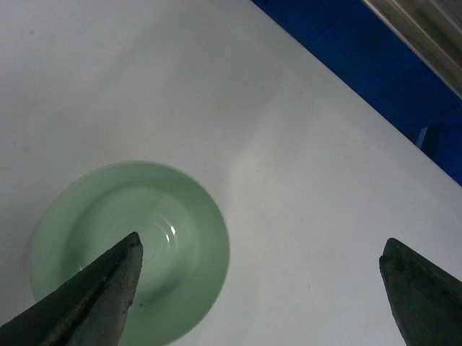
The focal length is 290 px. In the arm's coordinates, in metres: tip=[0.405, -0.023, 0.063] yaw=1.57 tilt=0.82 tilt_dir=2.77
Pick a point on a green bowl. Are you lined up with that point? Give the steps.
Green bowl: at (163, 249)
Going straight down, the gripper lands at: (184, 244)
Offset right in the picture ≈ -0.016 m
Offset up in the picture ≈ -0.004 m
Picture right, in the arm's axes = (cos(yaw), sin(yaw)) = (cos(1.57), sin(1.57)) = (0.001, 1.000)
Picture up, in the arm's axes = (-sin(yaw), cos(yaw)) = (-1.000, 0.001)
Move = offset right × picture right + offset up × picture up = -0.016 × (0.001, 1.000) + (-0.004) × (-1.000, 0.001) = (0.004, -0.016) m
New position = tip + move = (0.405, -0.023) + (0.004, -0.016) = (0.409, -0.039) m
Distance to move = √(0.004² + (-0.016)²) = 0.016 m
Lined up (within 0.02 m)? 0.016 < 0.02, so yes
